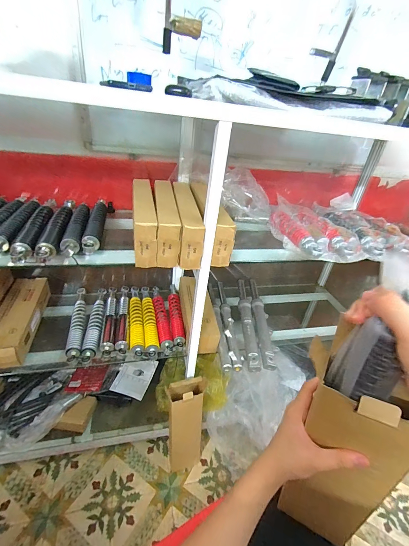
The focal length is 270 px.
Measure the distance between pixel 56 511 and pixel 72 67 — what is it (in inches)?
54.61

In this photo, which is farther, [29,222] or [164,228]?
[29,222]

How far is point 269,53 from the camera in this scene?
2.748 feet

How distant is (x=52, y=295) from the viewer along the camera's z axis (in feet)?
3.422

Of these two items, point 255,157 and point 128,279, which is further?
point 128,279

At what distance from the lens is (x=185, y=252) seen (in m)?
0.639

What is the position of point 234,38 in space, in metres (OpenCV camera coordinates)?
(0.091, -0.716, 0.812)

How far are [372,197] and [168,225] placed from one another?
112.8 centimetres

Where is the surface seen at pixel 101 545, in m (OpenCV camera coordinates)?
(-0.316, 0.835, 0.815)

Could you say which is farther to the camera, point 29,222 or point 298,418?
point 29,222

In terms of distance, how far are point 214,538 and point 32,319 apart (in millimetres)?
784

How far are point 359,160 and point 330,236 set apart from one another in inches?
19.80

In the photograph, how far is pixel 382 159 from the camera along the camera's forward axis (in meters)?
1.199

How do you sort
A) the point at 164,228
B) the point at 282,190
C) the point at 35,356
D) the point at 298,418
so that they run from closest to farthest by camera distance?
the point at 298,418
the point at 164,228
the point at 35,356
the point at 282,190

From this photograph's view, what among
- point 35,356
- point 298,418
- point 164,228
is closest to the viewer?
point 298,418

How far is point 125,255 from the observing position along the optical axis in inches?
29.83

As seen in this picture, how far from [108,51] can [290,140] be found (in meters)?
0.671

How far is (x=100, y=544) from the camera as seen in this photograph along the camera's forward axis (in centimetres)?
81.7

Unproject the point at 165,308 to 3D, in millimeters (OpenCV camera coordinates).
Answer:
(-151, 134, 1021)

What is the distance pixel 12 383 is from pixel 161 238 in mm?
964

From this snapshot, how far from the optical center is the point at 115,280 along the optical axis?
114.9 cm

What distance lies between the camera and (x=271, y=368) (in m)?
0.835

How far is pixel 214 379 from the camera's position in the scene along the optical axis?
104.6 cm
